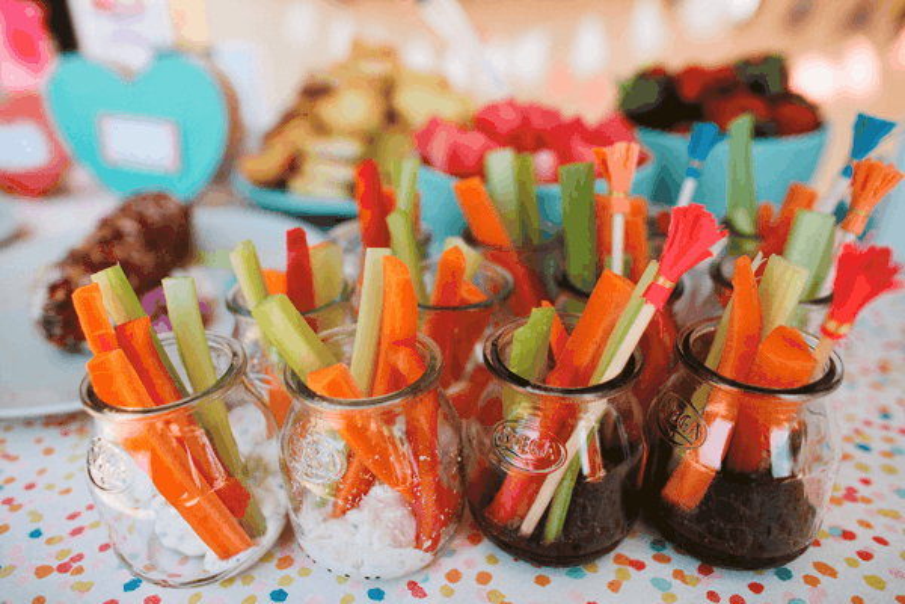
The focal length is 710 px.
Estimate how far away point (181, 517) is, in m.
0.278
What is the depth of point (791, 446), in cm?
27.4
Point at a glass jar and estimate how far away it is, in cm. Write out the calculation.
Pixel: (189, 476)
Edge pixels: (174, 585), (207, 334)
Apparent size = √((207 - 174)² + (585 - 334)²) = 253 px
Real size ≈ 10.0 cm
Depth = focal length × real size / apparent size = 710 × 10.0 / 253 = 28.1 cm
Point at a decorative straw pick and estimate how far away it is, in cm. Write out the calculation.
Pixel: (658, 292)
Edge pixels: (522, 533), (703, 207)
Apparent size = √((703 - 522)² + (533 - 207)²) = 373 px
Real size ≈ 12.7 cm
Depth = focal length × real size / apparent size = 710 × 12.7 / 373 = 24.2 cm
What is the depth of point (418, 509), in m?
0.279
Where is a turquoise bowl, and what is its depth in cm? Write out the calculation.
Pixel: (454, 222)
Edge pixels: (421, 207), (647, 189)
Apparent size = √((647 - 421)² + (207 - 189)²) = 227 px
Real size ≈ 14.5 cm
Depth = focal length × real size / apparent size = 710 × 14.5 / 227 = 45.4 cm
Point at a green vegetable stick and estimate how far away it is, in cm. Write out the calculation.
Pixel: (596, 378)
Edge pixels: (548, 538), (653, 260)
Apparent size = √((653 - 548)² + (538 - 260)²) = 297 px
Real size ≈ 10.9 cm
Depth = focal length × real size / apparent size = 710 × 10.9 / 297 = 26.1 cm
